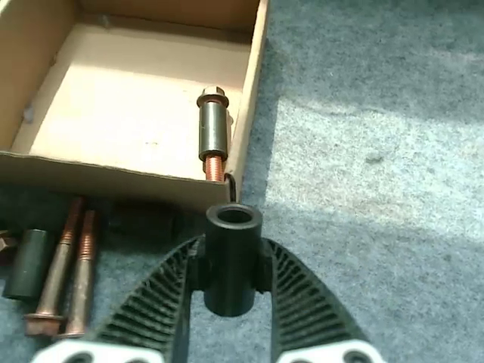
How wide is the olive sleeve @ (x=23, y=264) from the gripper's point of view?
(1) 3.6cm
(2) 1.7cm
2
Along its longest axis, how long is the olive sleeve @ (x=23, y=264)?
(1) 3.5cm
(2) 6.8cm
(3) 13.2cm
1
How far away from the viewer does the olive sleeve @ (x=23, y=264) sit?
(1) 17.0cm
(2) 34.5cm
1
